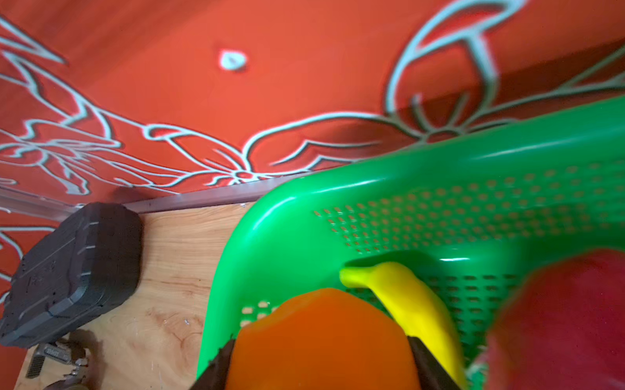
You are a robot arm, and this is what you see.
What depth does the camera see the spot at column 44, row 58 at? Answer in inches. 8.1 inches
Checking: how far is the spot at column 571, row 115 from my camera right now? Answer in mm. 96 millimeters
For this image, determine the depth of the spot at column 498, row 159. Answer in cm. 10.9 centimeters
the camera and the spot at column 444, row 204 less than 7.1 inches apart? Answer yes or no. yes
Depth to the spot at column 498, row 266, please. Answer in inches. 6.5 inches
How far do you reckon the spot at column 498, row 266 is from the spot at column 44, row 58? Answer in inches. 13.8 inches
